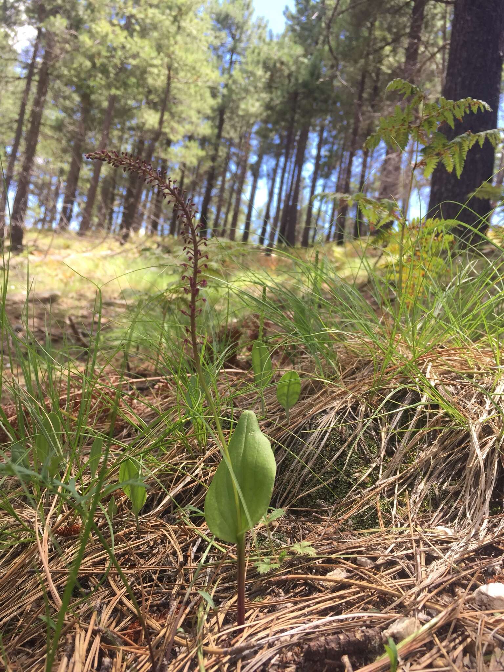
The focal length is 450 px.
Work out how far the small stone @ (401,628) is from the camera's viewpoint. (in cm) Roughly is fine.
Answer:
20
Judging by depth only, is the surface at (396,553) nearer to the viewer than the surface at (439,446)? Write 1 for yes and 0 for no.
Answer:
1
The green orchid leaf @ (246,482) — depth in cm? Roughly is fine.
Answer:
22
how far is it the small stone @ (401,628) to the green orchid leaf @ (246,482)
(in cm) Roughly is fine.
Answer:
9
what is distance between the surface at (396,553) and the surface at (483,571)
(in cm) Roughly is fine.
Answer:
4
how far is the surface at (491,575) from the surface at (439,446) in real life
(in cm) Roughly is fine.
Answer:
9
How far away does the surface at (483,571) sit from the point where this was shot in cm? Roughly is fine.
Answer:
23
